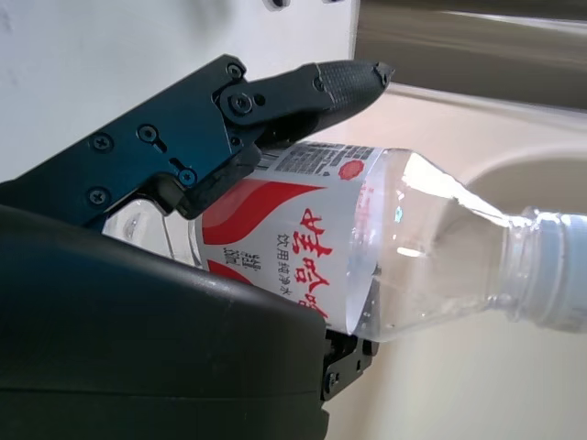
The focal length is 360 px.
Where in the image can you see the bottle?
[366,247]

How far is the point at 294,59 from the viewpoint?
53.2 centimetres

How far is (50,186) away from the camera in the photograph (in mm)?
68

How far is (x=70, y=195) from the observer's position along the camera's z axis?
6.9 cm
